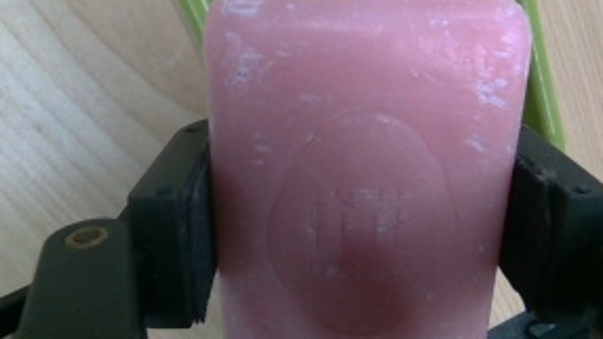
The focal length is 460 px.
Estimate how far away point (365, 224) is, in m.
0.079
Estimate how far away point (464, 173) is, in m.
0.077
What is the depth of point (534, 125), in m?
0.141
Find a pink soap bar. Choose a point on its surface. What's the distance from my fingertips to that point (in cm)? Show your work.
Where the fingertips would meet: at (360, 163), depth ≈ 11.2 cm
Pink soap bar: at (365, 78), depth ≈ 7.3 cm
Forward = object depth - fingertip depth = 7.3 - 11.2 = -3.9 cm
Right of the fingertips ≈ -0.2 cm
Down from the fingertips ≈ -1.6 cm
Straight-line distance = sqrt(forward^2 + right^2 + down^2) = sqrt((-3.9)^2 + (-0.2)^2 + (-1.6)^2) = 4.2 cm
